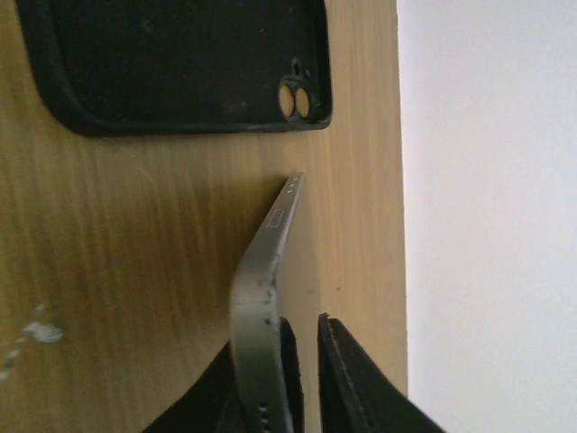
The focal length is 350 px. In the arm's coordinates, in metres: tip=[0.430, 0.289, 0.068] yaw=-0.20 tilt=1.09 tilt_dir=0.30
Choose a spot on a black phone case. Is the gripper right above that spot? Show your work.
Black phone case: pixel (127, 67)
Going straight down, the gripper lands at: (164, 313)
Error right in the picture ≈ -0.018 m
Error up in the picture ≈ 0.078 m
Picture right, in the arm's axes = (cos(yaw), sin(yaw)) = (cos(-0.20), sin(-0.20)) = (0.980, -0.199)
Picture up, in the arm's axes = (-sin(yaw), cos(yaw)) = (0.199, 0.980)
Move = error right * picture right + error up * picture up = -0.018 * (0.980, -0.199) + 0.078 * (0.199, 0.980) = (-0.002, 0.080) m
Goal = tip + move = (0.430, 0.289) + (-0.002, 0.080) = (0.428, 0.369) m
Length of the move = sqrt((-0.002)^2 + 0.080^2) = 0.080 m
Lined up (within 0.02 m)? 0.080 >= 0.02, so no
